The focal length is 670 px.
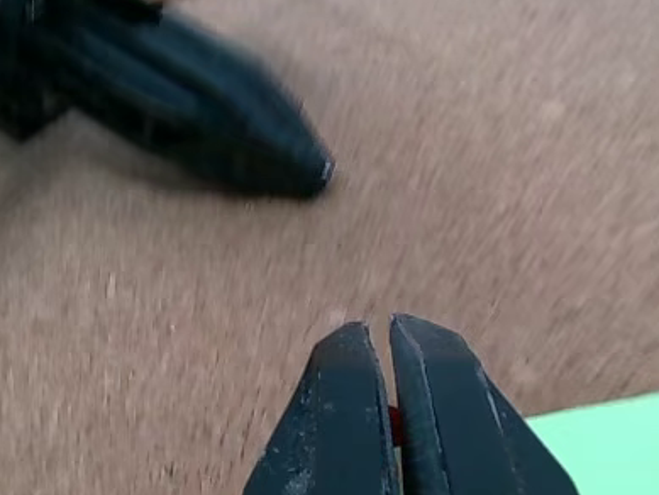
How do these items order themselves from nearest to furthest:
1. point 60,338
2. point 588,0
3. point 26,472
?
point 26,472
point 60,338
point 588,0

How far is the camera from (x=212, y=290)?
0.137 m

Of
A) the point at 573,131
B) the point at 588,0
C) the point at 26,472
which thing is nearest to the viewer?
the point at 26,472

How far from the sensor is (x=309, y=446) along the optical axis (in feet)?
0.222

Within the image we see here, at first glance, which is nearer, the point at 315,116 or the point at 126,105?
the point at 126,105

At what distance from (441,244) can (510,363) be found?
0.032 m

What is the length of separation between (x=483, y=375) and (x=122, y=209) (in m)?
0.107

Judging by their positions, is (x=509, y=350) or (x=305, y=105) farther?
(x=305, y=105)

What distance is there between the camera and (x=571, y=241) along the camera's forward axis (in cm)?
13.9

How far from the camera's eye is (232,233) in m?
0.150

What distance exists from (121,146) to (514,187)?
0.102 metres

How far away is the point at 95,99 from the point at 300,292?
6.6 centimetres

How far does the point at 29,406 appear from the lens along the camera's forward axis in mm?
120

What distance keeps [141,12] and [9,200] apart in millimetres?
58

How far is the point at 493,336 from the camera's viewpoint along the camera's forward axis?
0.123 metres

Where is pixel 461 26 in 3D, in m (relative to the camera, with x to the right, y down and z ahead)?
(0.042, -0.070, 0.214)

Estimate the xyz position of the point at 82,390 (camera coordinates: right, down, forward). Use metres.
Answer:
(-0.046, 0.026, 0.121)

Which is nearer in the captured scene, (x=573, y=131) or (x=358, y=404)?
(x=358, y=404)

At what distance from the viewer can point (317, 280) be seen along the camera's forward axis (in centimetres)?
13.7

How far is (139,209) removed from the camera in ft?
0.521

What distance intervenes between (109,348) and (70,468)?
0.025 metres

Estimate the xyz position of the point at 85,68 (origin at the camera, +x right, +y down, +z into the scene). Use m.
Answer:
(-0.054, -0.039, 0.147)

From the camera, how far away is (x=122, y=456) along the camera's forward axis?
4.34 inches
